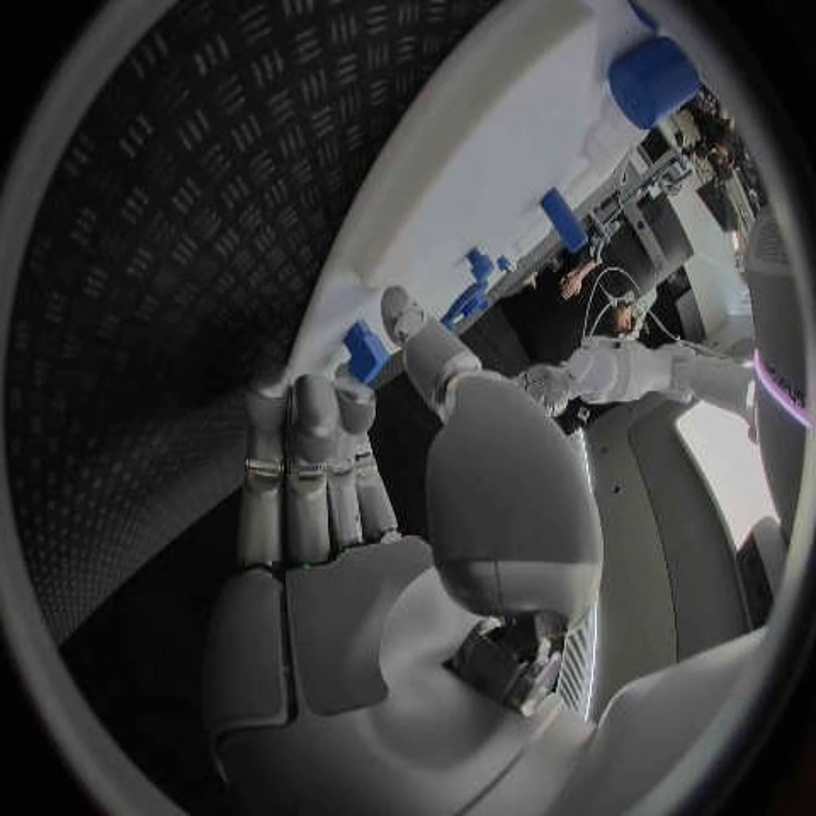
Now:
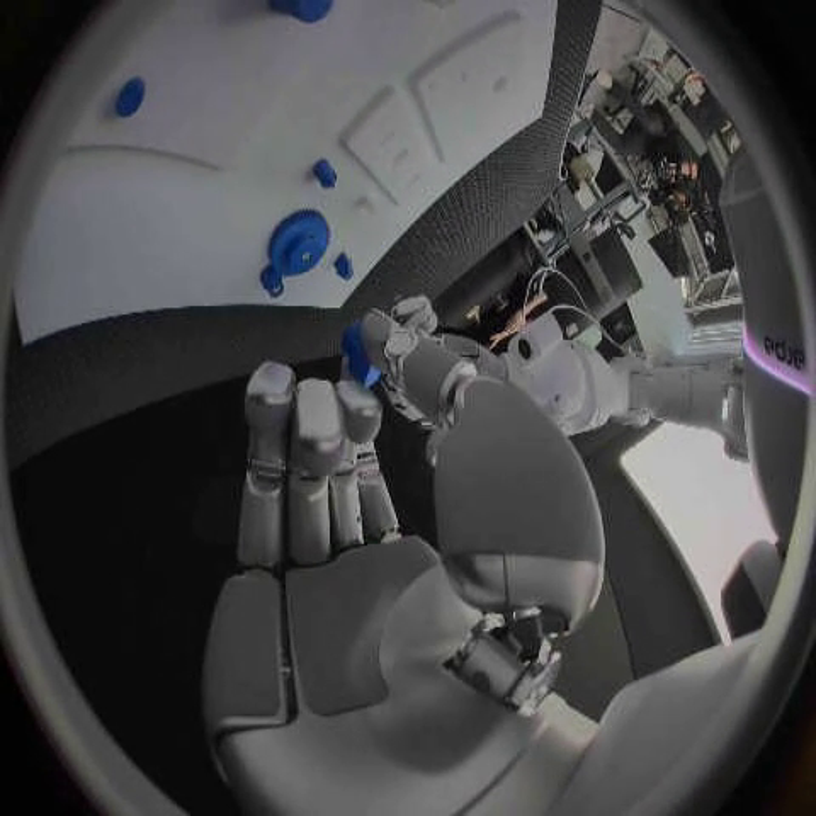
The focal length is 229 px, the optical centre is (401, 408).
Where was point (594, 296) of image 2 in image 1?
[648, 263]
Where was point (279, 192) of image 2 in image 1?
[473, 276]
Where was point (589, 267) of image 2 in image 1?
[643, 235]
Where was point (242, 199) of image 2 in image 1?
[457, 287]
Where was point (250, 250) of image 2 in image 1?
[442, 310]
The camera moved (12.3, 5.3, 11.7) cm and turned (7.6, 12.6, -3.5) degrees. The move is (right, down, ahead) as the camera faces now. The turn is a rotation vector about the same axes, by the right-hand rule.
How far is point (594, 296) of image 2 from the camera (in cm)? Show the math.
Match in image 1: (648, 263)
Lens distortion: too large to triangulate
Depth by eye: about 87.2 cm
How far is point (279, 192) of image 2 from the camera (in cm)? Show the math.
Match in image 1: (473, 276)
Lens distortion: too large to triangulate
Depth by eye: about 12.9 cm
